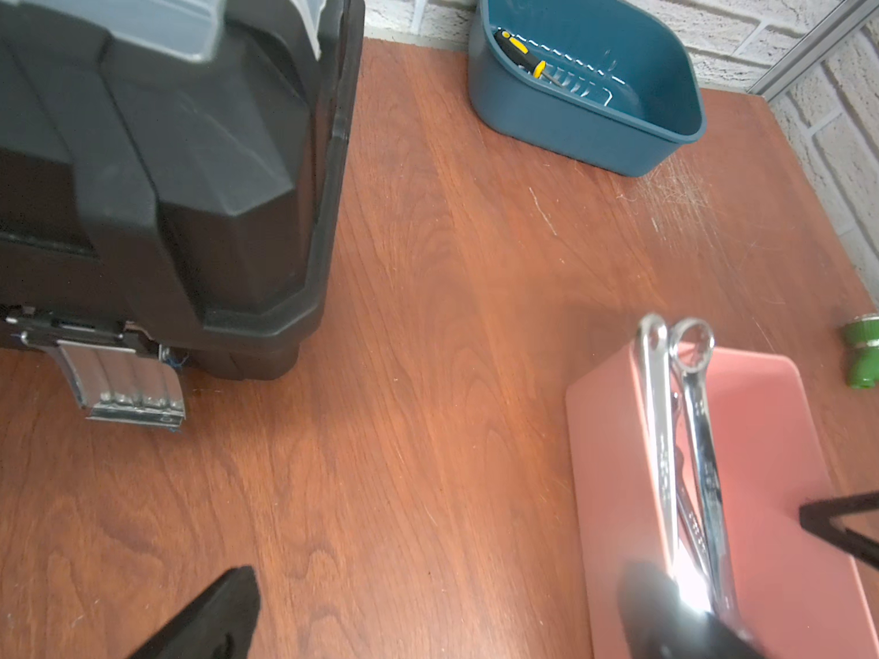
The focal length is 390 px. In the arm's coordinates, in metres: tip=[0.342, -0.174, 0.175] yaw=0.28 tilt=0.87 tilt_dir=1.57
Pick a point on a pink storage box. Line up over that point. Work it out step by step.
Pink storage box: pixel (799, 587)
Going straight down, the gripper lands at: (362, 531)
Offset right in the picture ≈ 0.292 m
Offset up in the picture ≈ -0.037 m
Picture right, in the arm's axes = (cos(yaw), sin(yaw)) = (cos(0.28), sin(0.28)) = (0.961, 0.276)
Picture up, in the arm's axes = (-sin(yaw), cos(yaw)) = (-0.276, 0.961)
Move = offset right × picture right + offset up × picture up = 0.292 × (0.961, 0.276) + (-0.037) × (-0.276, 0.961) = (0.291, 0.045) m
Target = tip + move = (0.342, -0.174) + (0.291, 0.045) = (0.633, -0.129) m
Length of the move = √(0.291² + 0.045²) = 0.294 m
Lined up already (within 0.02 m)? 0.294 ≥ 0.02, so no
